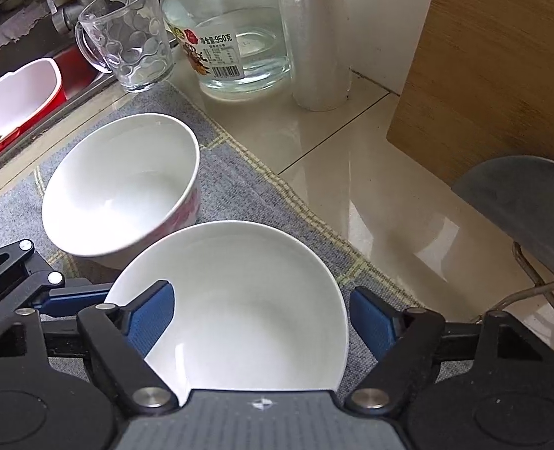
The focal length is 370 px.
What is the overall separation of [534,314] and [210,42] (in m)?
0.289

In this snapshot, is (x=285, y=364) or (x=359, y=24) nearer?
(x=285, y=364)

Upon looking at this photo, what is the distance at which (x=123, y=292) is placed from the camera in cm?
16.3

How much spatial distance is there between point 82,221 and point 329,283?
0.565 ft

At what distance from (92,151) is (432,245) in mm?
232

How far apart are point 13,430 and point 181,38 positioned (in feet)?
0.951

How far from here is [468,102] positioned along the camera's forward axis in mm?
141

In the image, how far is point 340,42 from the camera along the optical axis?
243 millimetres

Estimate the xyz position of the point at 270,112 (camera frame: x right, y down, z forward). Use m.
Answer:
(-0.005, -0.091, 0.294)

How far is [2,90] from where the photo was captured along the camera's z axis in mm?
444

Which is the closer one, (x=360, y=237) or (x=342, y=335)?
(x=342, y=335)

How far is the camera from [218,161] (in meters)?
0.266

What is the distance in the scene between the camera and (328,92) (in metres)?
0.275

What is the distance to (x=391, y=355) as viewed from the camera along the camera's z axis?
7.2 centimetres

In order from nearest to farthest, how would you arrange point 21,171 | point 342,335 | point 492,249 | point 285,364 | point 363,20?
point 342,335, point 285,364, point 492,249, point 363,20, point 21,171

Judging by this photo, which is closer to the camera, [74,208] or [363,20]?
[74,208]

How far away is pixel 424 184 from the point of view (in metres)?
0.235

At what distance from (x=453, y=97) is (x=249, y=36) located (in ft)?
0.560

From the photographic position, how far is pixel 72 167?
0.745 ft

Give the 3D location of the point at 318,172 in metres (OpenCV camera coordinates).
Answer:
(0.029, -0.036, 0.253)

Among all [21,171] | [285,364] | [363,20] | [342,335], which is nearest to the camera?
[342,335]

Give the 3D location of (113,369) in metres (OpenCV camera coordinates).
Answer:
(-0.031, 0.028, 0.063)

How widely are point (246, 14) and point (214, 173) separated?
0.121 metres
